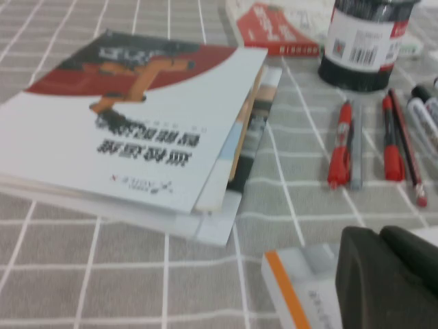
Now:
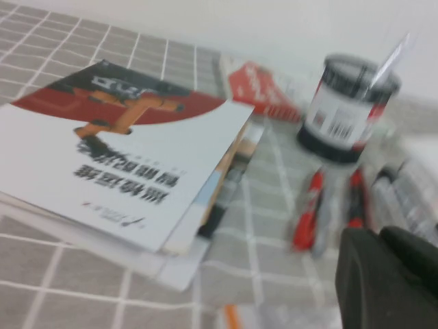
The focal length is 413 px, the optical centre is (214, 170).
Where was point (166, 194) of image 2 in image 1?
[190, 154]
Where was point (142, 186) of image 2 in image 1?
[165, 150]
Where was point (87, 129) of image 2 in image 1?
[102, 103]
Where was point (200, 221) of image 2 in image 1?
[229, 176]
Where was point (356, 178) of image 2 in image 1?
[387, 101]
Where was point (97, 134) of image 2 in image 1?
[112, 107]
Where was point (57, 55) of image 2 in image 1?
[61, 34]
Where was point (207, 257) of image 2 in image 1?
[242, 209]
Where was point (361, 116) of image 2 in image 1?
[383, 36]
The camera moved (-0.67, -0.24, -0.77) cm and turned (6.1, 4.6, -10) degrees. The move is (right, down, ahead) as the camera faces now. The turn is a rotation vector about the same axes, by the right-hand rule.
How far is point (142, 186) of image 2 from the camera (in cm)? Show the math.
Match in image 1: (165, 150)
Lens distortion: small
Without the rotation = (165, 150) rotated by (-6.1, -4.6, 10) degrees = (132, 183)
Parallax in x = 132 − 142 = -10 px
Pixels from centre = 132 − 214 = -82 px
Depth = (focal length × move right − pixels from centre × move ahead) / parallax = (413 × (-0.67) − (-82) × (-0.77)) / (-10) = (-276.71 − 63.14) / (-10) = -339.85 / (-10) = 34.0 cm
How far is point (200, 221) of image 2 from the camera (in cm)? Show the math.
Match in image 1: (229, 176)
Lens distortion: small
Without the rotation = (229, 176) rotated by (-6.1, -4.6, 10) degrees = (191, 220)
Parallax in x = 191 − 200 = -9 px, too small to triangulate
Depth by eye ≈ 32.0 cm
